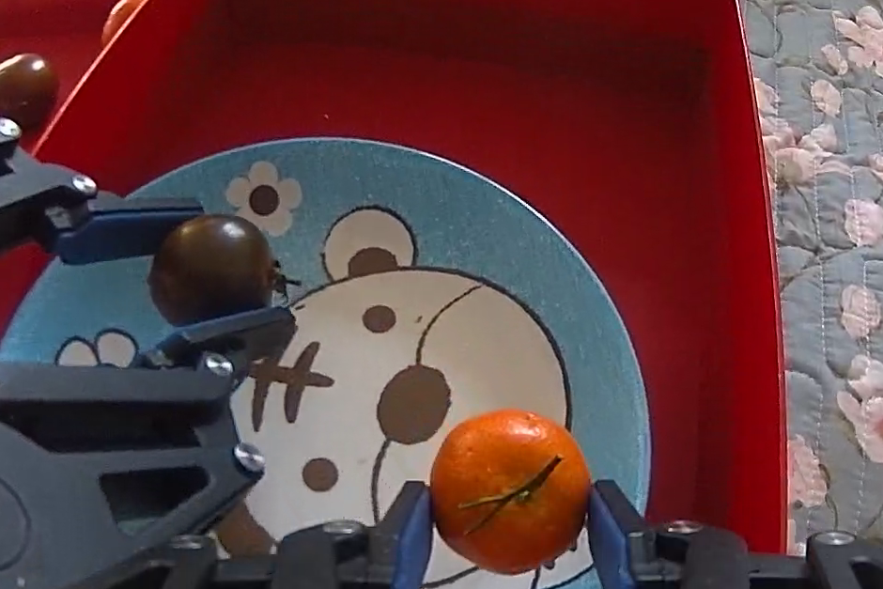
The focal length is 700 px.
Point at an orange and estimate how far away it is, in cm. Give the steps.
Pixel: (512, 488)
Edges: (493, 571), (523, 409)
Apparent size = √((523 − 493)² + (571 − 409)²) = 165 px
Real size ≈ 3.4 cm
Distance = focal length × real size ÷ apparent size = 700 × 3.4 ÷ 165 = 14.4 cm
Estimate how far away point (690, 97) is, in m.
0.289
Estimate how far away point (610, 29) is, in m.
0.279
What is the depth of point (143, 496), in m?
0.114
